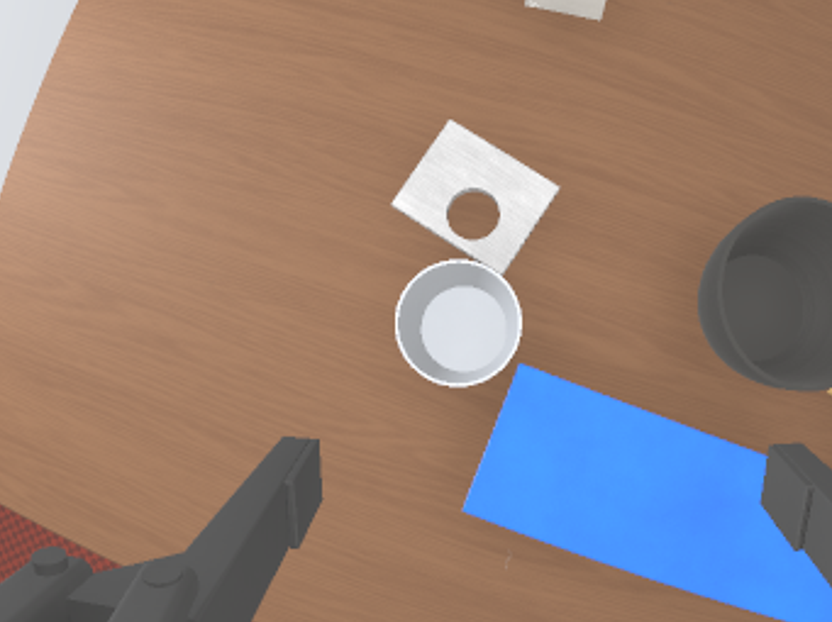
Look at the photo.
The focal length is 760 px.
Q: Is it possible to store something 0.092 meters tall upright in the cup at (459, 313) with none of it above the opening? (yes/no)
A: No
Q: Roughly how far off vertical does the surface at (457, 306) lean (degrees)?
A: 90
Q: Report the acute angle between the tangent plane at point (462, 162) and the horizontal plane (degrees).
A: 0
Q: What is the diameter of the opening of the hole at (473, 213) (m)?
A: 0.030
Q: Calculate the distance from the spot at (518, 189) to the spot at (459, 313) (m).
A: 0.077
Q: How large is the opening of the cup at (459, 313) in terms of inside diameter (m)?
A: 0.059
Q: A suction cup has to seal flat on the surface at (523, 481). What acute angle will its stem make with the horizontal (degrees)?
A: 90
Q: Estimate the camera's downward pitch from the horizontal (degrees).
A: 82
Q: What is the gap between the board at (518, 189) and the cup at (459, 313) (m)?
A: 0.010
